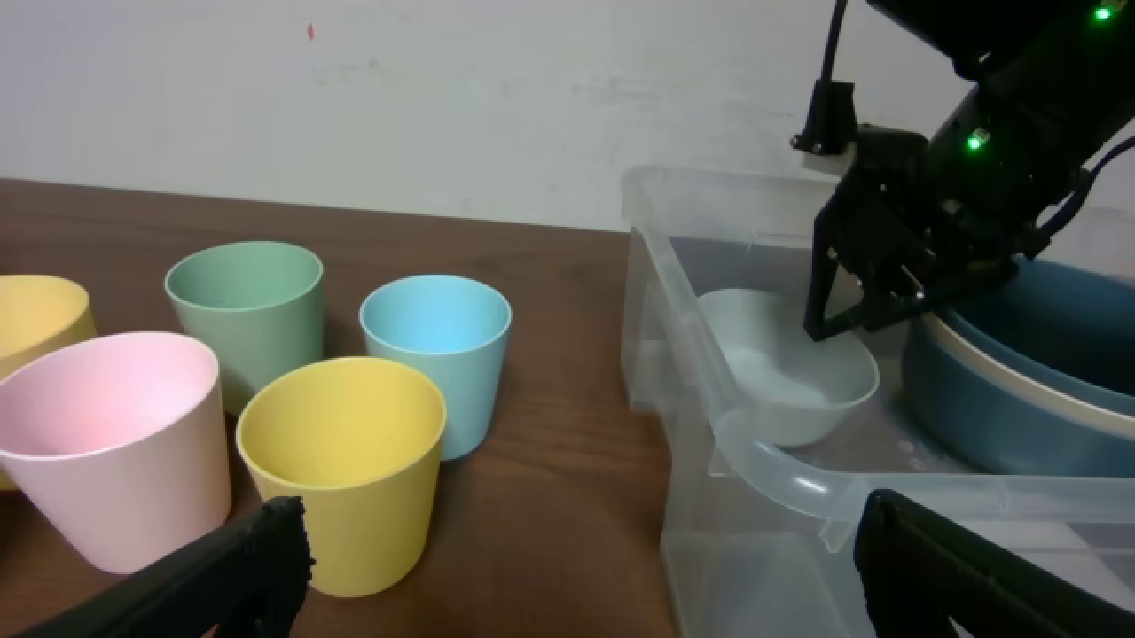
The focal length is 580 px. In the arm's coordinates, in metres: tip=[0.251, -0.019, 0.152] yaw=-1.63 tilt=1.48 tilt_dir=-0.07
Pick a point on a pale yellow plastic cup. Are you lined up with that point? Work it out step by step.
Pale yellow plastic cup: at (36, 319)
Spot straight below the gripper: below the image
Offset right in the image ≈ -0.249 m
Offset up in the image ≈ 0.172 m
Image right, in the arm's axes = (cos(yaw), sin(yaw)) = (cos(-1.63), sin(-1.63)) = (-0.059, -0.998)
Image up, in the arm's axes = (-sin(yaw), cos(yaw)) = (0.998, -0.059)
Move = offset right × image right + offset up × image up = -0.249 × (-0.059, -0.998) + 0.172 × (0.998, -0.059) = (0.186, 0.238) m
Target = tip + move = (0.251, -0.019) + (0.186, 0.238) = (0.437, 0.219) m
Length of the move = √(0.186² + 0.238²) = 0.302 m
Lined up (within 0.02 m)? 0.302 ≥ 0.02, so no
